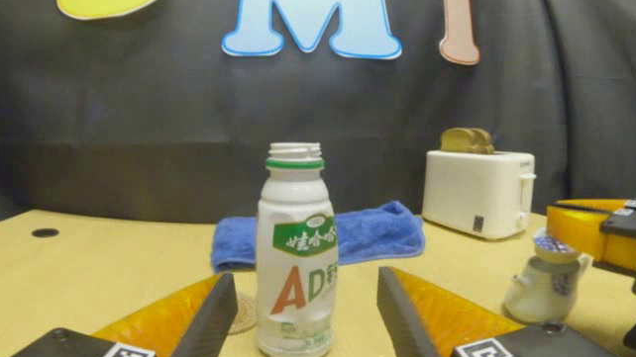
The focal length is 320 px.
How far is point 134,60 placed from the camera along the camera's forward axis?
513mm

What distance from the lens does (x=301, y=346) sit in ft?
0.696

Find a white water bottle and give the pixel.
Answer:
(295, 251)

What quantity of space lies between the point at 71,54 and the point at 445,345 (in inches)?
30.92

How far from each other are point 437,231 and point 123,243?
56.0cm

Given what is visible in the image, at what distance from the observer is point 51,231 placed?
43.9 centimetres

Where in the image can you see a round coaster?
(244, 315)

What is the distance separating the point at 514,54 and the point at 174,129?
877mm

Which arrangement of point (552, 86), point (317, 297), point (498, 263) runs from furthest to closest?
point (552, 86) > point (498, 263) > point (317, 297)

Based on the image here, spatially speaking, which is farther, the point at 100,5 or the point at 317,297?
the point at 100,5

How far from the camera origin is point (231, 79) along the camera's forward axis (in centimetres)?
54.6

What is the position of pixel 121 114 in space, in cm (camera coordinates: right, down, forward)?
(-38.9, -13.4, 52.7)

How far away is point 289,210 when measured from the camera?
0.197m

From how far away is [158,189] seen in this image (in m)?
0.565

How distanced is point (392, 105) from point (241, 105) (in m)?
0.299

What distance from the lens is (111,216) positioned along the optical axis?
1.850 feet

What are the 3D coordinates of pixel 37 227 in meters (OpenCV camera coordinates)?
(-0.555, 0.141, 0.443)

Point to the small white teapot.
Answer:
(544, 283)

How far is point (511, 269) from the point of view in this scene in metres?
0.366

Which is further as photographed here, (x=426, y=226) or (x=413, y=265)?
(x=426, y=226)
